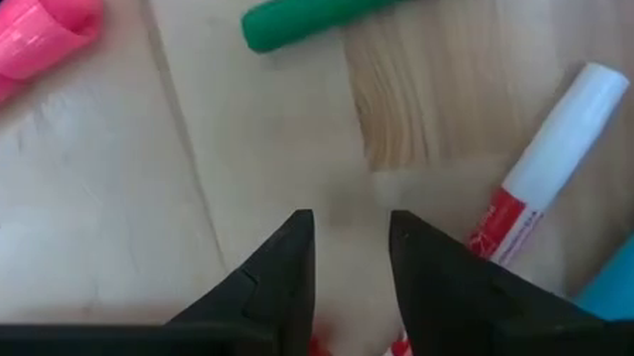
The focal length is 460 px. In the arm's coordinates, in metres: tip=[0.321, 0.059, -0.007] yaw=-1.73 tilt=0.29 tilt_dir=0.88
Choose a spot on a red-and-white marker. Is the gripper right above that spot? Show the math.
Red-and-white marker: pixel (533, 173)
Spot straight below the gripper: (355, 219)
Offset right in the image ≈ 0.038 m
Offset up in the image ≈ 0.014 m
Image right, in the arm's axes = (cos(yaw), sin(yaw)) = (cos(-1.73), sin(-1.73)) = (-0.159, -0.987)
Image up, in the arm's axes = (-sin(yaw), cos(yaw)) = (0.987, -0.159)
Move = offset right * image right + offset up * image up = 0.038 * (-0.159, -0.987) + 0.014 * (0.987, -0.159) = (0.008, -0.040) m
Goal = tip + move = (0.321, 0.059) + (0.008, -0.040) = (0.329, 0.019) m
Distance to move = sqrt(0.008^2 + (-0.040)^2) = 0.041 m
Lined up (within 0.02 m)? 0.041 >= 0.02, so no
